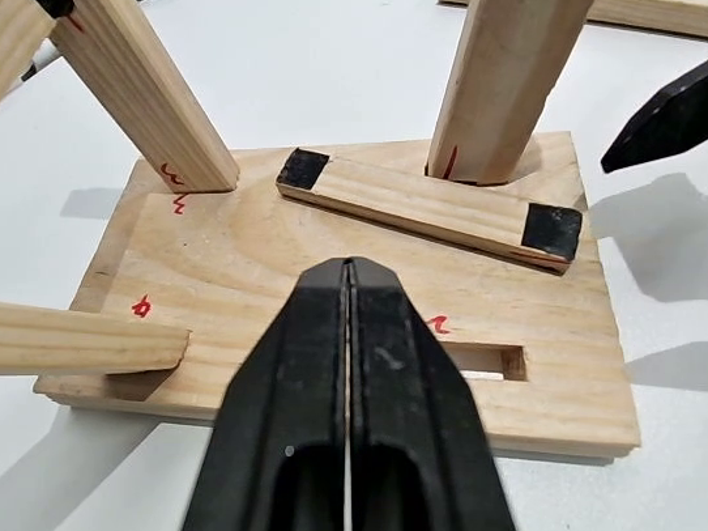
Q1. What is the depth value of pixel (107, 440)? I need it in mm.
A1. 184 mm

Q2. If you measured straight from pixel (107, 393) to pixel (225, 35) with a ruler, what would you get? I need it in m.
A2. 0.291 m

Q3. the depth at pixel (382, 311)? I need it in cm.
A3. 7.2 cm

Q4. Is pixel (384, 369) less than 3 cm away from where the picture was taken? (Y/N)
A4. N

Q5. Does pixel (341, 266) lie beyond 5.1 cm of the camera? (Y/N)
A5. Y

